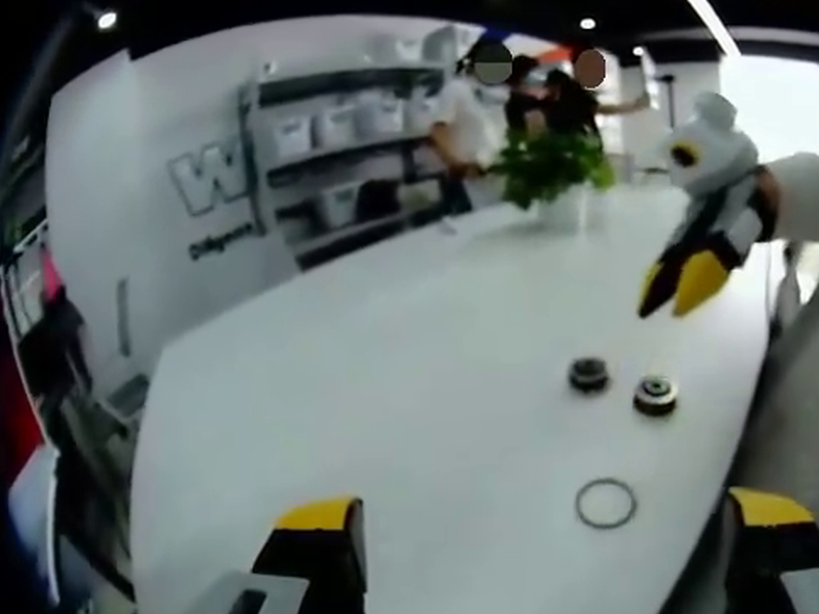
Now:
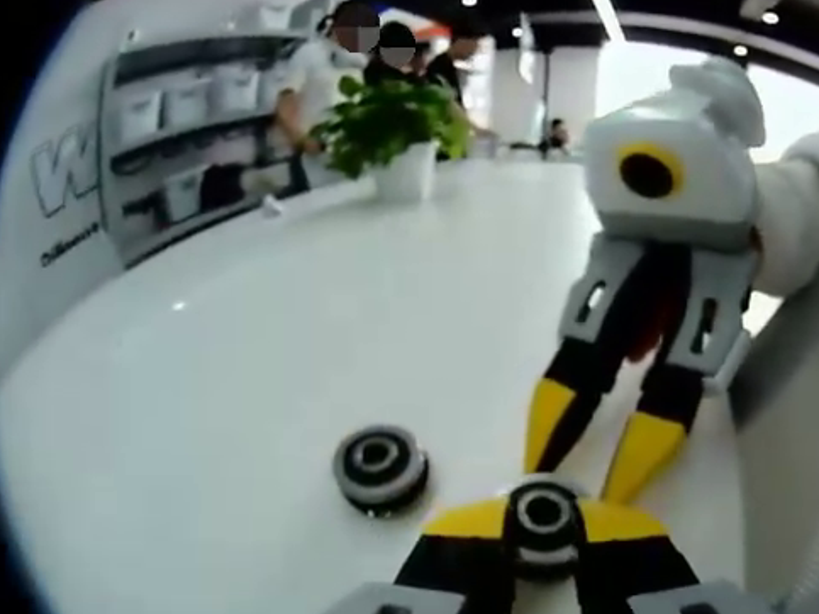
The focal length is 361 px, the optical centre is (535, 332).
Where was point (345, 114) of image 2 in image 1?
[510, 158]
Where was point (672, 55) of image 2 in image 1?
[785, 67]
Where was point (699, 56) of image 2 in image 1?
[811, 67]
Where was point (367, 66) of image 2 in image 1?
[508, 100]
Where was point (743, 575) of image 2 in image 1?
[742, 432]
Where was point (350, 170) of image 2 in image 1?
[520, 203]
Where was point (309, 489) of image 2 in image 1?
[550, 383]
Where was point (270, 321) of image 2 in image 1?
[497, 311]
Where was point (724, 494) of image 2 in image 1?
[742, 401]
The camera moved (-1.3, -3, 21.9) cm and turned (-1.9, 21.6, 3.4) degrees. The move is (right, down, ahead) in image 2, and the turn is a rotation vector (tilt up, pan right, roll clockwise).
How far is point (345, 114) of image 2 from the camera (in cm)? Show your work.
Match in image 1: (510, 158)
Lens distortion: too large to triangulate
Depth ≈ 56.7 cm
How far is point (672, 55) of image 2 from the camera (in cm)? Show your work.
Match in image 1: (785, 67)
Lens distortion: too large to triangulate
Depth ≈ 360.0 cm
